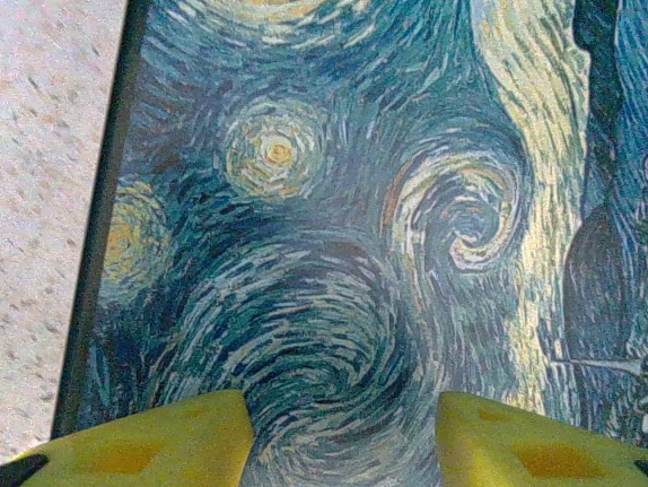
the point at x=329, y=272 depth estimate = 89 mm
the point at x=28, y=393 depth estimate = 160 mm
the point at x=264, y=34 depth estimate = 83 mm
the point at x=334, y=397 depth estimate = 94 mm
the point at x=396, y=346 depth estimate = 95 mm
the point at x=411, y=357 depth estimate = 97 mm
